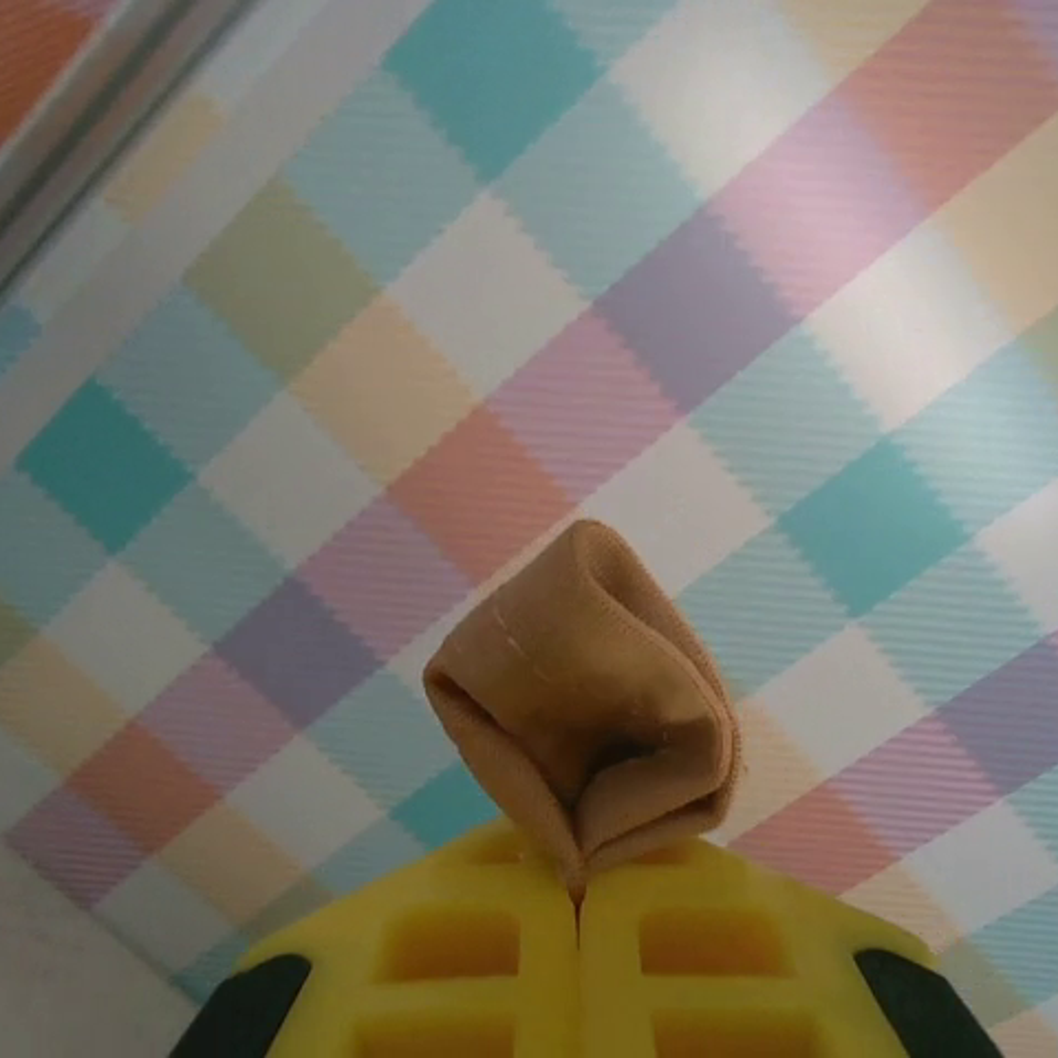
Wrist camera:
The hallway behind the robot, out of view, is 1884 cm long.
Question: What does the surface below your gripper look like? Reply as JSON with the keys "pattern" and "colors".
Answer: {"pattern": "checked plaid", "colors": ["teal", "white", "pink", "purple", "orange", "yellow"]}

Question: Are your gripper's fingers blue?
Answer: No, they're yellow.

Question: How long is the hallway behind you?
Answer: The hallway behind me is 1884 cm long.

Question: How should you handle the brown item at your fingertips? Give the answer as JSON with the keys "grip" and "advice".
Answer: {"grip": "gentle but secure", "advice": "Keep the soft folded material pinched between both fingers and move slowly so it doesn't slip out."}

